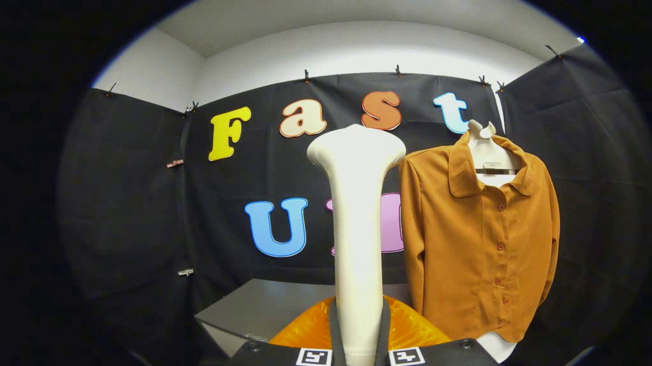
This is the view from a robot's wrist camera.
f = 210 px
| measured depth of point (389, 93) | 96.9 cm |
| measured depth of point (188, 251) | 93.3 cm |
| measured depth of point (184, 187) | 100.0 cm |
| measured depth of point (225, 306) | 41.6 cm |
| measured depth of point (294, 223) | 94.0 cm |
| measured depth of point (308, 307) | 42.2 cm |
